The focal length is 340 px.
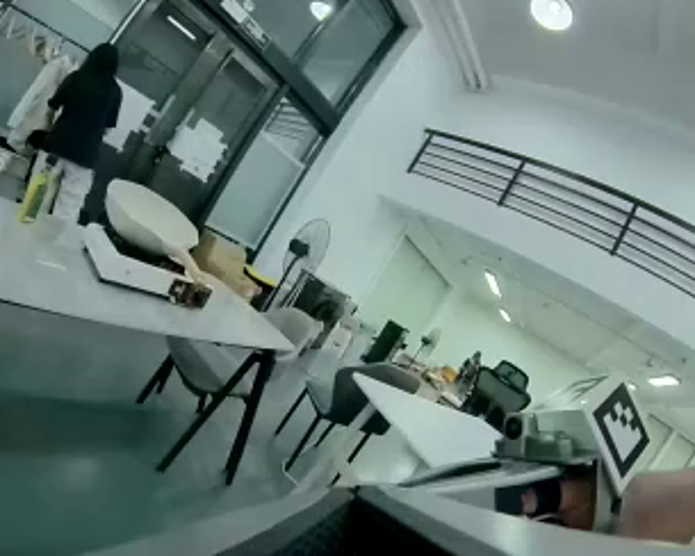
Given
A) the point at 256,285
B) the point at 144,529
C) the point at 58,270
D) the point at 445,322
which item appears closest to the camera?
the point at 58,270

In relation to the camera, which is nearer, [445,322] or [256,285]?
[256,285]

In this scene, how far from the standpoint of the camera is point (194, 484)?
3.978ft

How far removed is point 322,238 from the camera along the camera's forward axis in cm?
365.3

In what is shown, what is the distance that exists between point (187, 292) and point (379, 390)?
76.0 centimetres

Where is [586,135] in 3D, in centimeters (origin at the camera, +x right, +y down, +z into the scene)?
(315.2, -199.1, 398.5)

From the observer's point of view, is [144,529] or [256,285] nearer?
[144,529]

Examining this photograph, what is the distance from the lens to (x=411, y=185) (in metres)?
4.98

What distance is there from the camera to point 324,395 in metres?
1.69

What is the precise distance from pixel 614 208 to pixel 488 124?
214.4 centimetres

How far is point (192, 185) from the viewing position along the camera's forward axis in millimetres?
3364

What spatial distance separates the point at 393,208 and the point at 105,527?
17.081 ft

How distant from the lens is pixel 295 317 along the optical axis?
1.59 m

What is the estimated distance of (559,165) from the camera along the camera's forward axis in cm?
404.2

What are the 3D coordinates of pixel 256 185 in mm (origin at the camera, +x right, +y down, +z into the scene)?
(-1062, -1097, 3982)

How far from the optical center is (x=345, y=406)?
4.935 ft

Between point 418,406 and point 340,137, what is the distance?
145.49 inches
